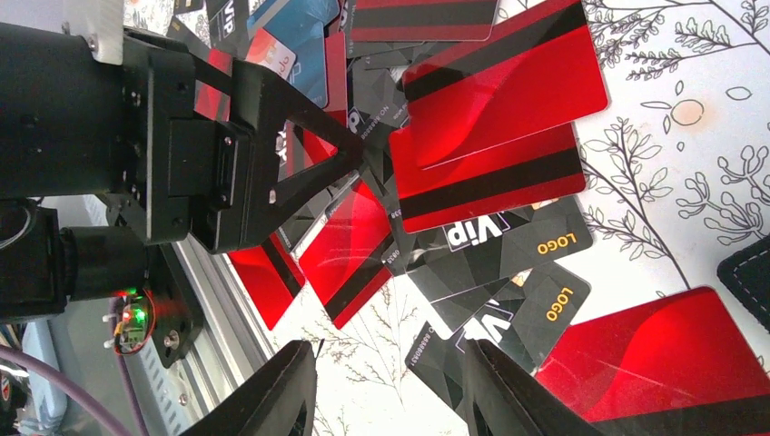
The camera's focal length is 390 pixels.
1. Is the gripper's aim off the glossy red card at pixel (x=501, y=88) by no more than 3 centimeters? Return a boolean.
false
2. Determine the displacement, expressed in the gripper frame, that brings the fingertips to the blue card at pixel (x=295, y=18).
left by 6.7 centimeters, then up by 8.3 centimeters, then forward by 21.1 centimeters
3. The black VIP card at pixel (x=511, y=322), relative to the gripper: left side or right side?
right
4. By how much should the gripper move forward to bring its tips level with the black VIP card at pixel (x=511, y=322)?
6.4 centimeters
